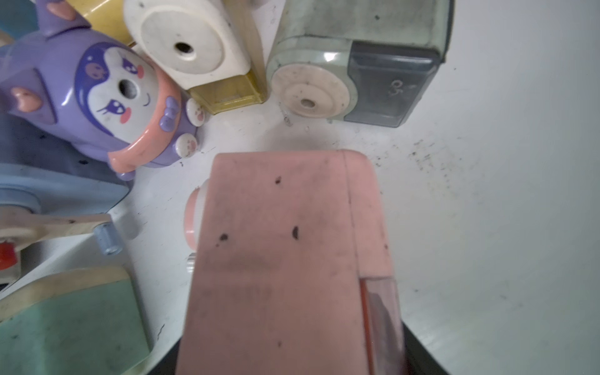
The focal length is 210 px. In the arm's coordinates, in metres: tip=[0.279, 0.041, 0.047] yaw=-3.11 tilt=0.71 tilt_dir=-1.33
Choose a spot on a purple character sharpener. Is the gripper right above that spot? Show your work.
Purple character sharpener: pixel (106, 97)
Spot straight below the gripper: (310, 287)
Error right in the image ≈ -0.091 m
Error up in the image ≈ 0.090 m
Image right, in the arm's axes = (cos(yaw), sin(yaw)) = (cos(-3.11), sin(-3.11)) = (-1.000, -0.032)
Image up, in the arm's axes = (-sin(yaw), cos(yaw)) = (0.032, -1.000)
Move = error right · image right + error up · image up = -0.091 · (-1.000, -0.032) + 0.090 · (0.032, -1.000) = (0.094, -0.087) m
Target = tip + move = (0.279, 0.041) + (0.094, -0.087) = (0.373, -0.046) m
Length of the move = √(0.094² + (-0.087)²) = 0.128 m
Lined up (within 0.02 m)? 0.128 ≥ 0.02, so no
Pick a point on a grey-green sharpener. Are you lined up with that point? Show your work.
Grey-green sharpener: pixel (356, 62)
Spot straight below the gripper: (310, 287)
Error right in the image ≈ 0.029 m
Error up in the image ≈ 0.101 m
Image right, in the arm's axes = (cos(yaw), sin(yaw)) = (cos(-3.11), sin(-3.11)) = (-1.000, -0.032)
Image up, in the arm's axes = (-sin(yaw), cos(yaw)) = (0.032, -1.000)
Move = error right · image right + error up · image up = 0.029 · (-1.000, -0.032) + 0.101 · (0.032, -1.000) = (-0.026, -0.102) m
Target = tip + move = (0.279, 0.041) + (-0.026, -0.102) = (0.253, -0.061) m
Length of the move = √((-0.026)² + (-0.102)²) = 0.105 m
Lined up (within 0.02 m)? 0.105 ≥ 0.02, so no
